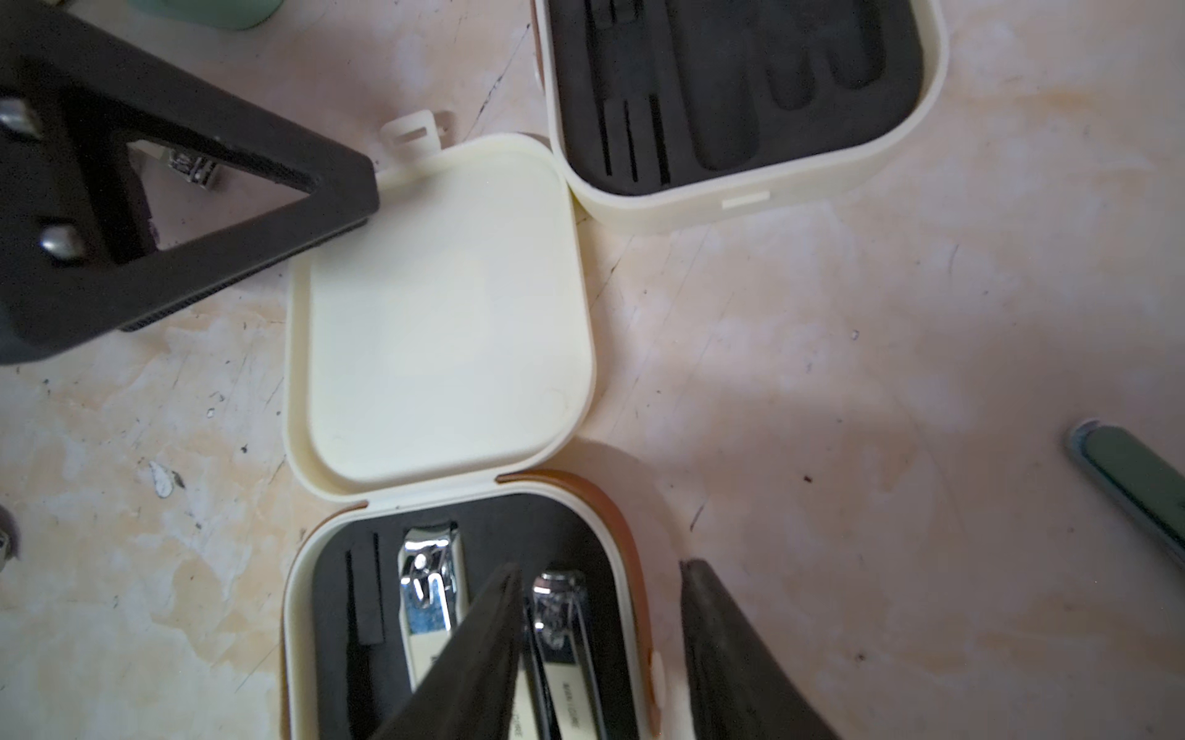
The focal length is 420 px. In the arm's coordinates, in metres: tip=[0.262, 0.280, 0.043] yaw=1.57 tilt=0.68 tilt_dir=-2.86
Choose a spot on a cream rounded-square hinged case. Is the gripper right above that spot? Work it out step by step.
Cream rounded-square hinged case: at (438, 386)
Spot straight below the gripper: (611, 575)
Error right in the image ~ -0.060 m
Error up in the image ~ 0.051 m
Image right, in the arm's axes = (cos(yaw), sin(yaw)) = (cos(1.57), sin(1.57)) = (0.001, 1.000)
Image up, in the arm's axes = (-sin(yaw), cos(yaw)) = (-1.000, 0.001)
Move = error right * image right + error up * image up = -0.060 * (0.001, 1.000) + 0.051 * (-1.000, 0.001) = (-0.051, -0.060) m
Goal = tip + move = (0.262, 0.280) + (-0.051, -0.060) = (0.211, 0.220) m
Distance to move = sqrt((-0.051)**2 + (-0.060)**2) = 0.079 m
Lined up (within 0.02 m)? 0.079 >= 0.02, so no
